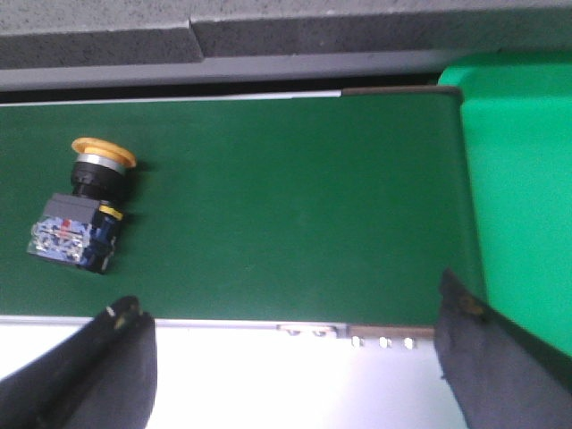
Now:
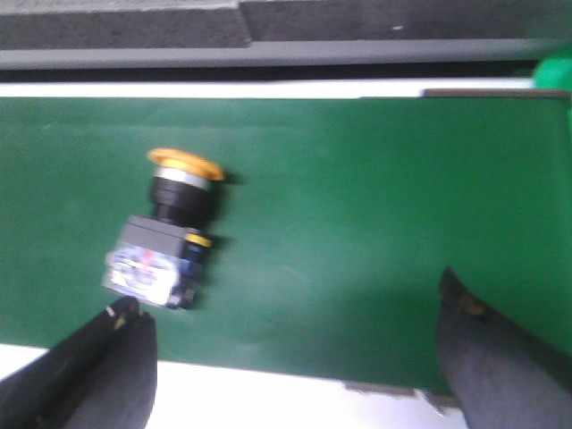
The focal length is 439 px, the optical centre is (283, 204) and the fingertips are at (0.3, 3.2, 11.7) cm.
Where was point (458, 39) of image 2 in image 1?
[373, 52]
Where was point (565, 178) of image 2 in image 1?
[454, 154]
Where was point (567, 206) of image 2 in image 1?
[456, 176]
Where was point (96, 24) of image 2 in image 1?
[70, 44]
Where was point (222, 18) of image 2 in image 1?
[177, 36]
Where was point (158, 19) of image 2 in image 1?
[123, 38]
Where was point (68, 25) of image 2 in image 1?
[45, 45]
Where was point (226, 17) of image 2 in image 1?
[180, 36]
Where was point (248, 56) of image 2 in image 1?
[201, 72]
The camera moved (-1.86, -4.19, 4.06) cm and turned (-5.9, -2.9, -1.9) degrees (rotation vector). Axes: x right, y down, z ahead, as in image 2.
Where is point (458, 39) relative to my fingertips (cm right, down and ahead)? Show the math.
Match in image 1: (373, 52)
Lens distortion: small
Without the rotation = (373, 52) rotated by (5.9, 2.9, 1.9) degrees = (407, 1)
Parallax in x = 407 - 458 = -51 px
Pixels from centre = 407 - 283 = 124 px
Depth = (focal length * move right - pixels from centre * move ahead) / parallax = (439 * (-1.86) - 124 * 4.06) / (-51) = (-816.54 - 503.44) / (-51) = -1319.98 / (-51) = 25.9 cm
Right of the camera = (x - centre x) * depth / focal length = (458 - 283) * 25.9 / 439 = 10.3 cm
Down from the camera = (y - centre y) * depth / focal length = (39 - 204) * 25.9 / 439 = -9.7 cm
From the fingertips = (right, down, depth) - fingertips = (10.3, -9.7, 25.9) - (0.3, 3.2, 11.7) = (10.0, -12.9, 14.2) cm
Would the fingertips close on that exact spot? no
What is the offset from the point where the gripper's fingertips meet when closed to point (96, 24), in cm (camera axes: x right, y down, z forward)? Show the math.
Match in image 1: (70, 44)
Lens distortion: small
Without the rotation = (70, 44) rotated by (5.9, 2.9, 1.9) degrees = (94, -12)
Parallax in y = -12 - 24 = -36 px
Pixels from centre = -12 - 204 = -216 px
Depth = (focal length * move down - pixels from centre * move ahead) / parallax = (439 * (-4.19) - (-216) * 4.06) / (-36) = (-1839.41 - (-876.96)) / (-36) = -962.45 / (-36) = 26.7 cm
Right of the camera ~ -11.2 cm
Down from the camera ~ -10.8 cm
From the fingertips = (right, down, depth) - fingertips = (-11.2, -10.8, 26.7) - (0.3, 3.2, 11.7) = (-11.5, -14.0, 15.0) cm
Would the fingertips close on that exact spot? no
